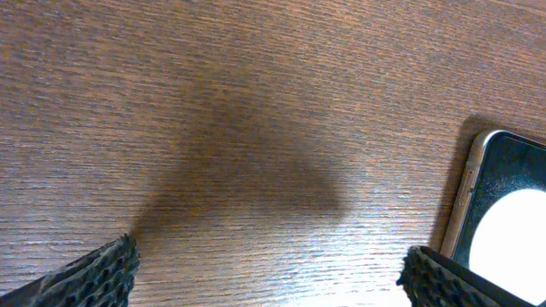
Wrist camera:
the spot at pixel 36,273 distance to camera	9 cm
sensor-to-spot at pixel 533,233 distance	13 cm
the spot at pixel 489,244 observed depth	13 cm
the spot at pixel 533,233 → the spot at pixel 61,210 length	20 cm
